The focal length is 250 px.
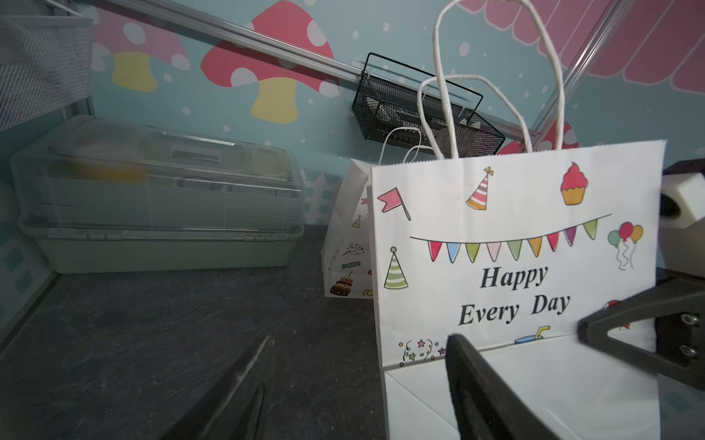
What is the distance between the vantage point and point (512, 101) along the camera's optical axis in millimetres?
767

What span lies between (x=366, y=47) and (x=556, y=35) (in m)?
0.565

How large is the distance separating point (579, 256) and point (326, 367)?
41.9 cm

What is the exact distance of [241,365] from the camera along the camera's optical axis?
8.1 cm

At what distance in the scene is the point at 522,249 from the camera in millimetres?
155

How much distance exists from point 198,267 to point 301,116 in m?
0.401

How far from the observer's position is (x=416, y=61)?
24.70 inches

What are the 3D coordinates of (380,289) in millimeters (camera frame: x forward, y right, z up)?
(151, 15, -44)

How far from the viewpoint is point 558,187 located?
152mm

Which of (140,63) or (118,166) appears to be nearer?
(118,166)

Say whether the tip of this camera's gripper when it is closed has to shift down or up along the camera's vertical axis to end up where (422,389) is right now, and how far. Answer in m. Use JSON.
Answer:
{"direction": "down", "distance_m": 0.050}

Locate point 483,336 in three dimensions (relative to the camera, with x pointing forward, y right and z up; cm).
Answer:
(15.8, 8.2, -7.4)

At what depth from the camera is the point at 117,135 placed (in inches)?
17.22

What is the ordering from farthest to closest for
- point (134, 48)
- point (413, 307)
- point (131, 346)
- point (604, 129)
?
point (604, 129), point (134, 48), point (131, 346), point (413, 307)

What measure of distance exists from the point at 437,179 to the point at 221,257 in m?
0.500

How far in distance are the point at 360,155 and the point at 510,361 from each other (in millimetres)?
618

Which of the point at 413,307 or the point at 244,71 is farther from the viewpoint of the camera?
the point at 244,71

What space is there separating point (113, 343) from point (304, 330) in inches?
11.57

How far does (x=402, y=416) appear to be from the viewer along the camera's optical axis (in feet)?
0.476

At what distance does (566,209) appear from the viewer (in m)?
0.153

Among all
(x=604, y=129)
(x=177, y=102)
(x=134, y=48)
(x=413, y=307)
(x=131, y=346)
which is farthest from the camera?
(x=604, y=129)

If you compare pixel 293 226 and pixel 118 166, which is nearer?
pixel 118 166

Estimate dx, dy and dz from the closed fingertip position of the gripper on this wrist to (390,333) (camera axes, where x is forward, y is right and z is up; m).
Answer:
(0.057, 0.021, -0.019)

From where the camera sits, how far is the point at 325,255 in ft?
2.033

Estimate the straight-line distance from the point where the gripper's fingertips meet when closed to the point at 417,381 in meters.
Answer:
0.081

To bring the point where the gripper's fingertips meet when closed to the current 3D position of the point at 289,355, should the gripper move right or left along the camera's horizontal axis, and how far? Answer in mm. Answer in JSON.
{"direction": "left", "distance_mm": 119}

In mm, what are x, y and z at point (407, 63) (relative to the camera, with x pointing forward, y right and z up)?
(621, 129, 355)
